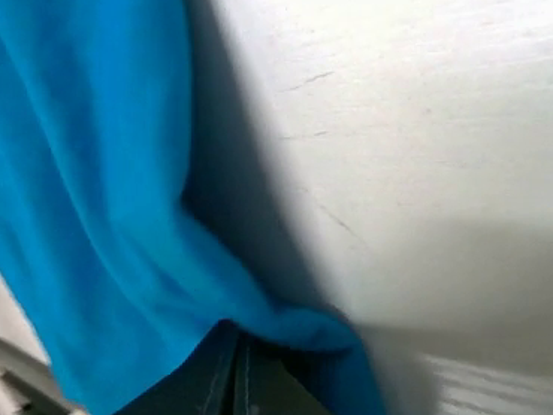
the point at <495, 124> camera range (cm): 8
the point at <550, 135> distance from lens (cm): 7
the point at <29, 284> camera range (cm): 23
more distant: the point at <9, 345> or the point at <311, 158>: point at <9, 345>
